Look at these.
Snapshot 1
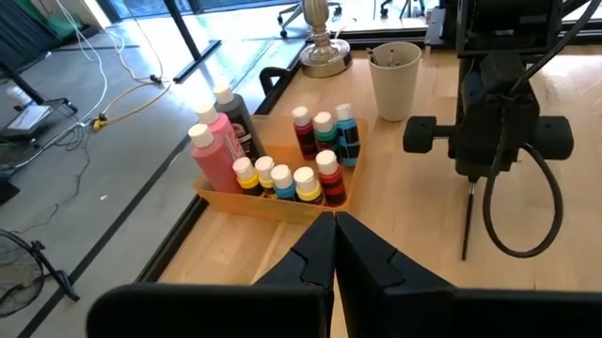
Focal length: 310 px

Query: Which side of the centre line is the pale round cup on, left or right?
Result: Right.
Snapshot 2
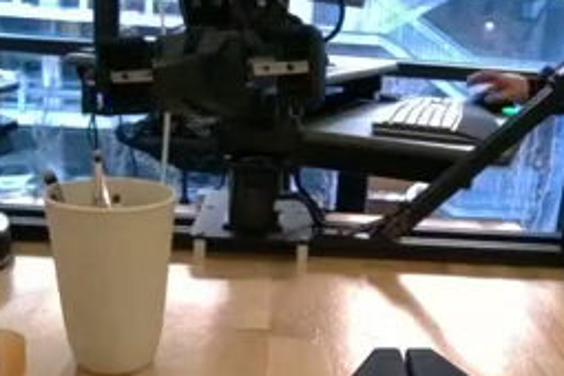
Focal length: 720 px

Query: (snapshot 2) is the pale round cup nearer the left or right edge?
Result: Left.
